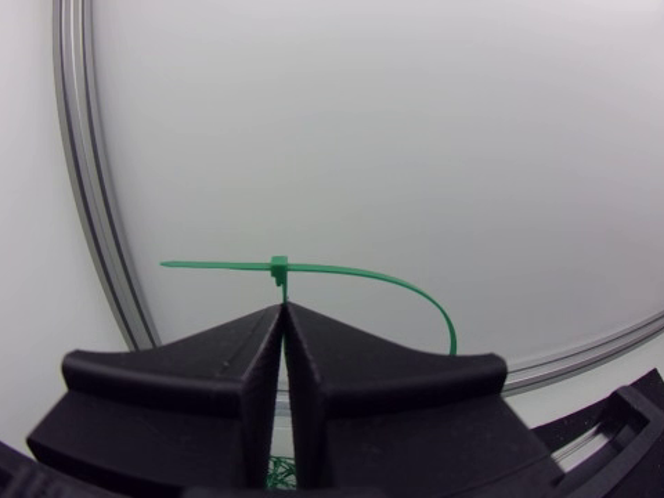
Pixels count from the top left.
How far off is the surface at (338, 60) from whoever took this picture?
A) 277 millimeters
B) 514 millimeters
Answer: A
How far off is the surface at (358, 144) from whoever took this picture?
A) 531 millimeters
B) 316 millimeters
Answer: B
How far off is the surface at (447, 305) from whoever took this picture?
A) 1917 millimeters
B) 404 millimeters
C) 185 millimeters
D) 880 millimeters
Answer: B
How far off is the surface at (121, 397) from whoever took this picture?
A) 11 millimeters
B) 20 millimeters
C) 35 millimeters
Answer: C
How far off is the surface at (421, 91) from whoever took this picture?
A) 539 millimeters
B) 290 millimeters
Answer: B
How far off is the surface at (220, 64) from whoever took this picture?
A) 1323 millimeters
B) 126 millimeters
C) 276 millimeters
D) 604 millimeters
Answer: C
